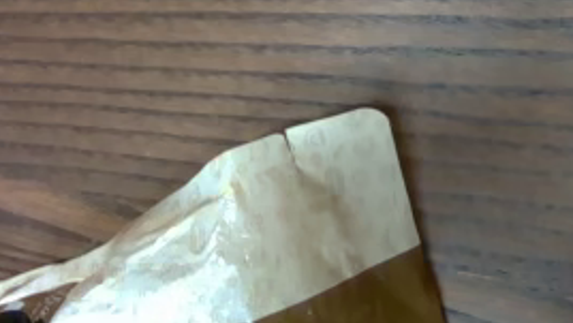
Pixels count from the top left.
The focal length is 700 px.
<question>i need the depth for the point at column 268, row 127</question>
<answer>21.4 centimeters</answer>
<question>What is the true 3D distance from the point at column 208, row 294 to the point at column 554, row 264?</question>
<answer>9.5 centimeters</answer>
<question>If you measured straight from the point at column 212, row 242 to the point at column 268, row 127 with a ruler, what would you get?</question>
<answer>4.2 centimeters</answer>
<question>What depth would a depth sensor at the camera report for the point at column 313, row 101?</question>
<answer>20.8 centimeters</answer>
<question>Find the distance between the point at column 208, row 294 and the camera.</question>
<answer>19.1 centimeters</answer>
